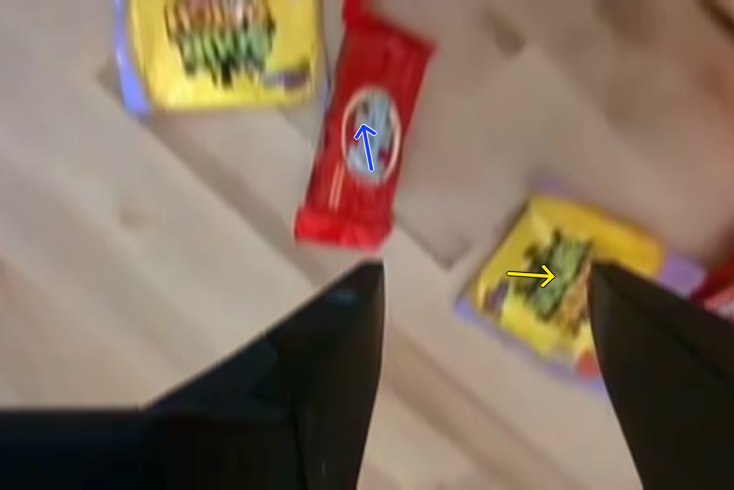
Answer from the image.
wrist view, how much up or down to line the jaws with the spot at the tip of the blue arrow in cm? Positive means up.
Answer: +0.4
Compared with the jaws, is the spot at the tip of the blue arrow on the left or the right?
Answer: left
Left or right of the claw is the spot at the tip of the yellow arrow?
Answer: right
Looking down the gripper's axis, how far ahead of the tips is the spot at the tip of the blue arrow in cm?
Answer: 11.6
